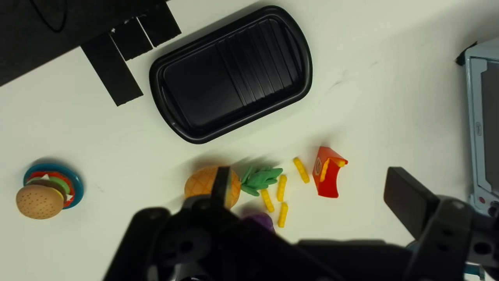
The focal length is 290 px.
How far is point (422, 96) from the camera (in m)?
0.52
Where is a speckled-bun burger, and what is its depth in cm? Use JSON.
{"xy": [40, 201], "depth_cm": 47.3}
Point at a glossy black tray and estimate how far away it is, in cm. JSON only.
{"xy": [202, 91], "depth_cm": 47.9}
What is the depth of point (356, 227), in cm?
61.2
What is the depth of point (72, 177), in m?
0.52
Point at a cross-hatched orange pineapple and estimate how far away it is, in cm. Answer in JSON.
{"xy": [201, 183], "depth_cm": 47.9}
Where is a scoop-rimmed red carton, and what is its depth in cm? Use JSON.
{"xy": [331, 177], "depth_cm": 50.7}
